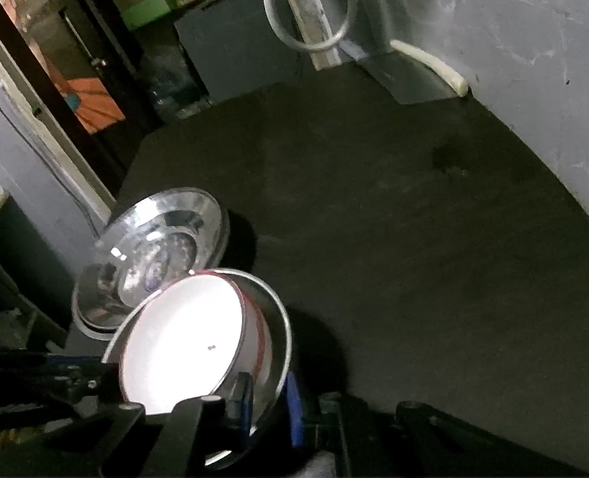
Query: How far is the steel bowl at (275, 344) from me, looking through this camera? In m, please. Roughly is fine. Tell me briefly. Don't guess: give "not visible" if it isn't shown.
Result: Close to 0.16m.
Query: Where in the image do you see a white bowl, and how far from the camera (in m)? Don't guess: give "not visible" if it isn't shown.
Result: (183, 344), 0.17m
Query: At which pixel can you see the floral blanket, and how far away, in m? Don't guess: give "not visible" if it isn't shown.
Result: not visible
